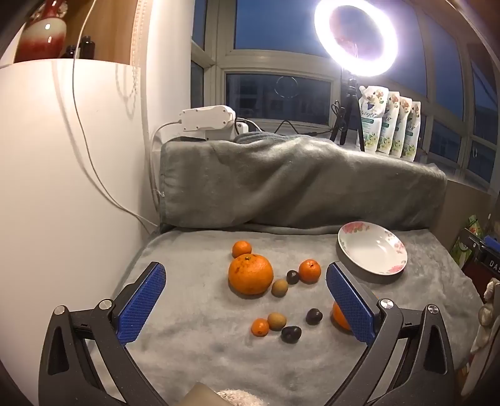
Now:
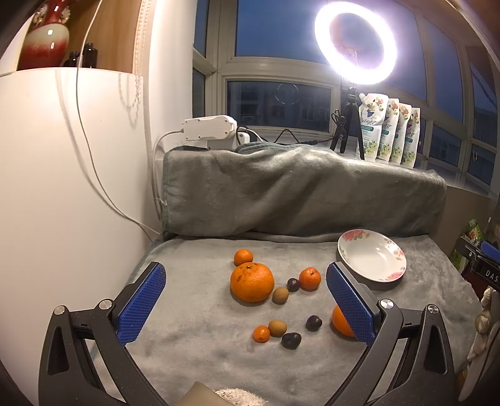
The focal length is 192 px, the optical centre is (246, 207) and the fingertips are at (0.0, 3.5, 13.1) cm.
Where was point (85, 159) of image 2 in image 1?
[81, 151]
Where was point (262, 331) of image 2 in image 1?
[261, 325]
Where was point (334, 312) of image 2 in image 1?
[335, 306]
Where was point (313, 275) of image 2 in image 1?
[313, 267]
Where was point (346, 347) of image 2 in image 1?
[347, 341]
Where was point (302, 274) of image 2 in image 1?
[301, 265]
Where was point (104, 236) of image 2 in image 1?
[100, 228]
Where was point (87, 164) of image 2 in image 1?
[83, 155]
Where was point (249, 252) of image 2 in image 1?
[248, 244]
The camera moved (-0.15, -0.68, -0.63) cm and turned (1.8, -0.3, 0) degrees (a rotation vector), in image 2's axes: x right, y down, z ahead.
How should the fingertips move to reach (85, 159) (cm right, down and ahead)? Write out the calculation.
Same point in image 1: (81, 151)
Lens distortion: too large to triangulate
Depth by eye ≈ 20.2 cm
Right of the camera ≈ -23.7 cm
Down from the camera ≈ -7.1 cm
From the fingertips = (right, down, depth) - fingertips = (-23.7, -7.1, 20.2) - (0.0, 3.5, 13.1) = (-23.7, -10.6, 7.1) cm
Is that point where the fingertips would close? no
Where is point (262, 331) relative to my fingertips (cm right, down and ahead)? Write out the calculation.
Same point in image 1: (261, 325)
Lens distortion: too large to triangulate
Depth by eye ≈ 22.6 cm
Right of the camera ≈ 2.3 cm
Down from the camera ≈ 17.2 cm
From the fingertips = (right, down, depth) - fingertips = (2.3, 17.2, 22.6) - (0.0, 3.5, 13.1) = (2.3, 13.7, 9.5) cm
Is that point where the fingertips would close? no
